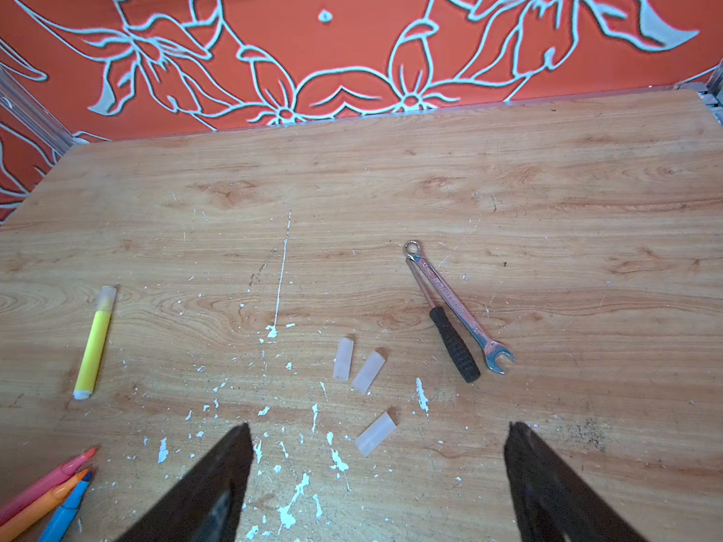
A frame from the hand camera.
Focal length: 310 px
The segment joining pixel x=288, y=140 and the yellow pen @ x=93, y=341 has a length of 37.8 centimeters.
With the wrench @ x=460, y=306 set to zero depth, pixel x=234, y=26 sits at 15.7 centimeters.
The depth of the dark-handled screwdriver @ x=455, y=345 is 28.5 centimeters.
The distance from the camera to the yellow pen @ x=93, y=341 is 39.4 centimeters.
The direct distance between the wrench @ x=460, y=306 and the dark-handled screwdriver @ x=455, y=345 works out to 5.0 centimeters.
